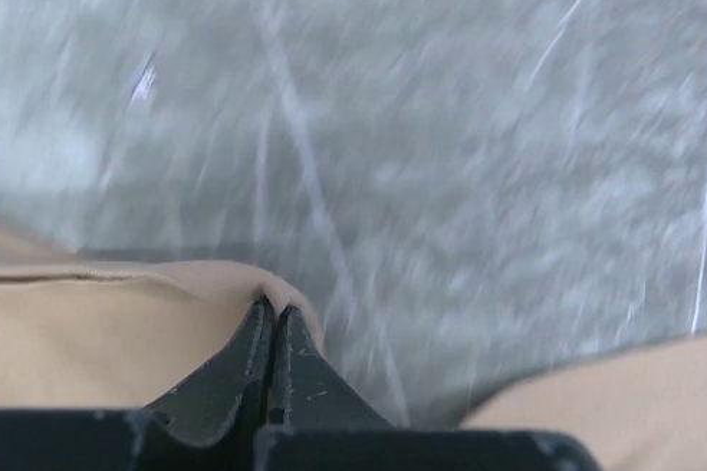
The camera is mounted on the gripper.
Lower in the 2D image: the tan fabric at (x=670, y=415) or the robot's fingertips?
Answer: the tan fabric at (x=670, y=415)
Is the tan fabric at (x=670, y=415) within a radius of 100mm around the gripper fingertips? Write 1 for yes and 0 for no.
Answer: 0
